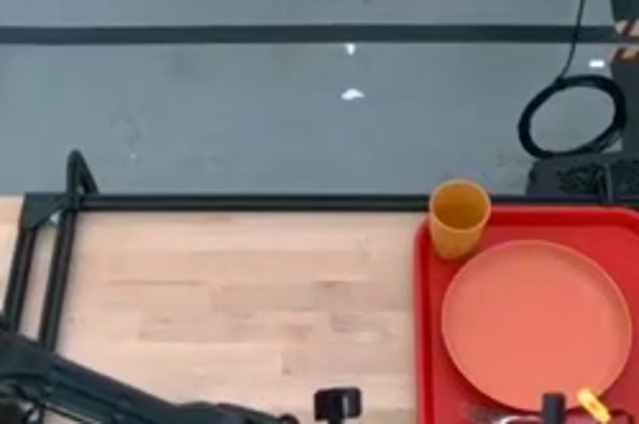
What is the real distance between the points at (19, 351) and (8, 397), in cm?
3.8
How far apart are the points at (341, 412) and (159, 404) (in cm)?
20.8
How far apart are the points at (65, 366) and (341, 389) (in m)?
0.28
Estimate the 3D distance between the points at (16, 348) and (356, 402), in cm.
33.4
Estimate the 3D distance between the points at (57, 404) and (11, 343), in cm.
6.2
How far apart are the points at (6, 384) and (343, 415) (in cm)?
33.0
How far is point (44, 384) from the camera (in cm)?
65.9
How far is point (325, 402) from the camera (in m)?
0.85
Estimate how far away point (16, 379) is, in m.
0.65
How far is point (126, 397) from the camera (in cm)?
68.8
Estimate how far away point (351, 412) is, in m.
0.83
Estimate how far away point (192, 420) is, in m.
0.70
